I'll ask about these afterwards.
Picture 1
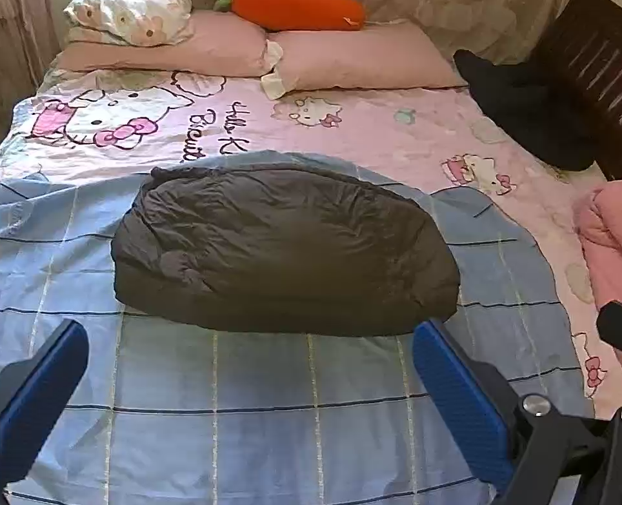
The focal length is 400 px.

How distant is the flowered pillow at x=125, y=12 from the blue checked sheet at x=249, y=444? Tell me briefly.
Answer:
approx 114.2 cm
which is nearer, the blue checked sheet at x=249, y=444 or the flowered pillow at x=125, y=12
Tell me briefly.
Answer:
The blue checked sheet is nearer the lens.
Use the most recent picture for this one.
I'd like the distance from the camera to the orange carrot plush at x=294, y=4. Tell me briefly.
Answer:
Approximately 114.3 cm.
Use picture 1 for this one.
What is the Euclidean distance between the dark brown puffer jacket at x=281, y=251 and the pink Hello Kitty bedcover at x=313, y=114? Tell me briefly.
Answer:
About 57.3 cm apart.
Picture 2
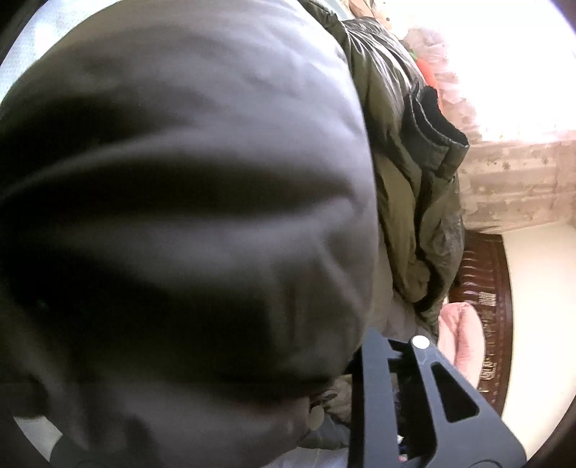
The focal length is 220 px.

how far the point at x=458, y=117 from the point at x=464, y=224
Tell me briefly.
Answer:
They're about 83.9 cm apart.
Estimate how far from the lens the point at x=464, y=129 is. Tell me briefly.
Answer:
About 94.2 cm from the camera.
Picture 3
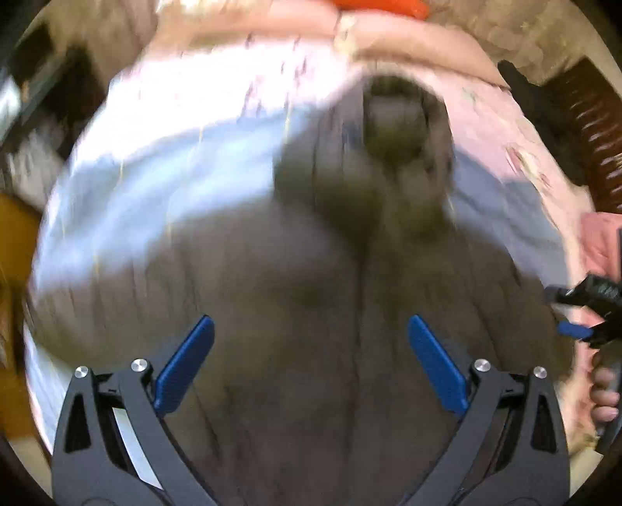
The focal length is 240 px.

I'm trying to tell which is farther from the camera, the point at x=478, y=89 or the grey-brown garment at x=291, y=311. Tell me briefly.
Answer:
My answer is the point at x=478, y=89.
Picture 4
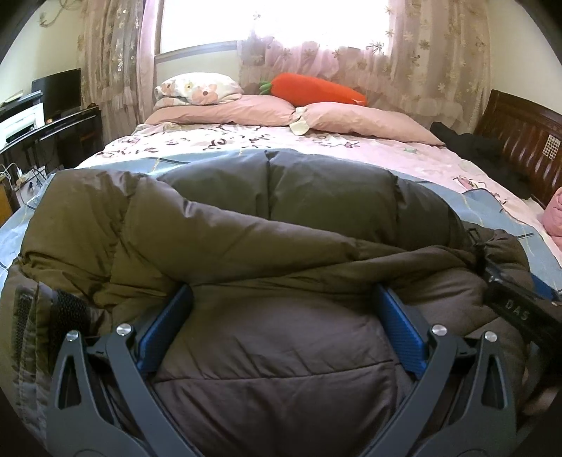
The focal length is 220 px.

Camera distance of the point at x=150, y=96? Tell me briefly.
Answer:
About 97.1 cm from the camera.
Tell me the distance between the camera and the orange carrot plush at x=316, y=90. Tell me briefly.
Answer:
About 85.1 cm.
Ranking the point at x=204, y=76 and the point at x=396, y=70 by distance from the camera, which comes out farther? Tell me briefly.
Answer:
The point at x=396, y=70 is the more distant one.
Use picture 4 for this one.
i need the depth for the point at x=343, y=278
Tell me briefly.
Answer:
Its depth is about 9.2 cm.
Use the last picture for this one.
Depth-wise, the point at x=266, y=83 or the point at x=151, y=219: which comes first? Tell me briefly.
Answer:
The point at x=151, y=219, by the look of it.
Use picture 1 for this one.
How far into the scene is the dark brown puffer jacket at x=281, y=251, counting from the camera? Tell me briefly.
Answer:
Estimated at 58.5 cm.
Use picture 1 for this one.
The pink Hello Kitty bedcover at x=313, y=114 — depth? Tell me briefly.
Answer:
Looks like 102.2 cm.
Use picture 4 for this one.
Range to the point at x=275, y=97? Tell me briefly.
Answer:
That's 87.0 cm.
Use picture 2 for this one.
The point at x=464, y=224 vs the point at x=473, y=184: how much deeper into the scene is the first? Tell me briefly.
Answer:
Close to 21.4 cm.
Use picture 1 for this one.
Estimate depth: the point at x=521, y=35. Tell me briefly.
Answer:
It's 135.0 cm away.
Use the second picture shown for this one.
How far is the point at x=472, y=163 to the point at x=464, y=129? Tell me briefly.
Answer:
Roughly 25.2 cm.
